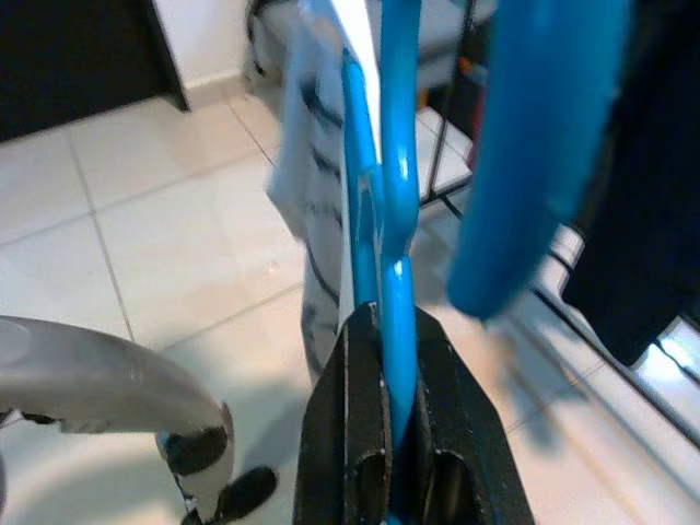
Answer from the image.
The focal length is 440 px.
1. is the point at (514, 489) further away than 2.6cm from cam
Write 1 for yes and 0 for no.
1
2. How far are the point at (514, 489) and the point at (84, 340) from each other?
Around 46.5cm
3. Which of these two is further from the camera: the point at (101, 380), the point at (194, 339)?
The point at (194, 339)
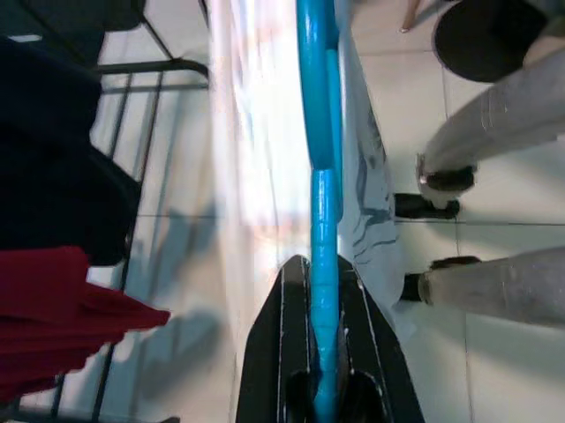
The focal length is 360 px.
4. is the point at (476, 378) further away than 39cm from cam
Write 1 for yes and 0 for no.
1
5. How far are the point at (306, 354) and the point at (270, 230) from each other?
Around 8.1cm
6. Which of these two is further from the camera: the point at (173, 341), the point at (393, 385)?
The point at (173, 341)
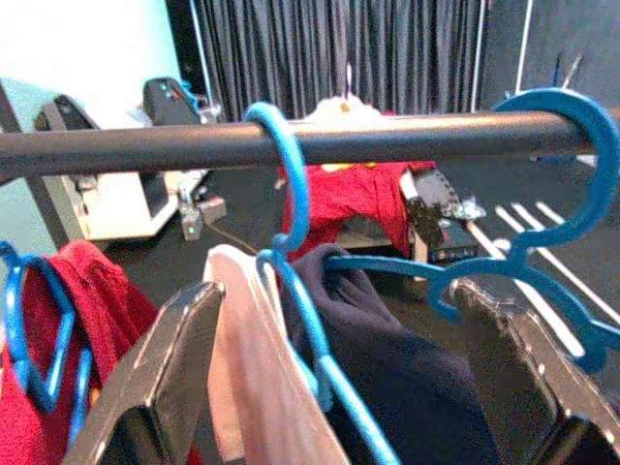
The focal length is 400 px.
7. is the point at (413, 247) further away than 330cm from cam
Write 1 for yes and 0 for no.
0
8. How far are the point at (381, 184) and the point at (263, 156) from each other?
Around 115.6cm
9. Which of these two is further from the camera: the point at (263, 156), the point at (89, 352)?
The point at (89, 352)
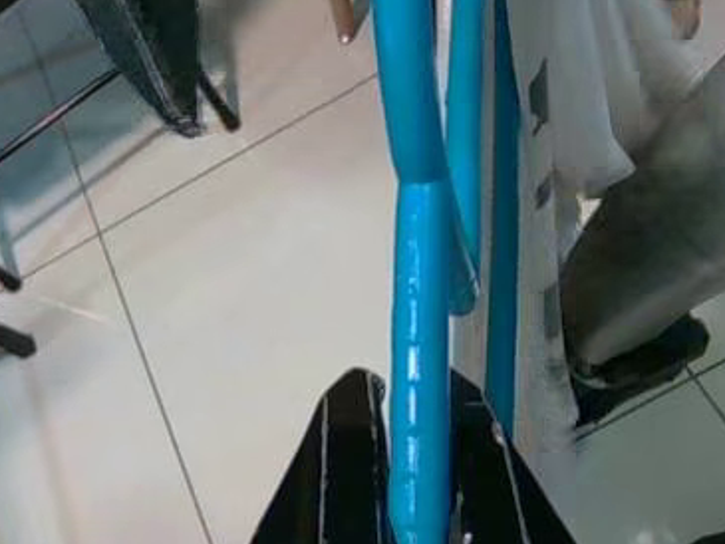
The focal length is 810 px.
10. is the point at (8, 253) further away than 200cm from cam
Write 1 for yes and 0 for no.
0
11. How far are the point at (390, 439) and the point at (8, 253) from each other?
Around 115.9cm
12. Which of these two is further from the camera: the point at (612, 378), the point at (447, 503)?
The point at (612, 378)
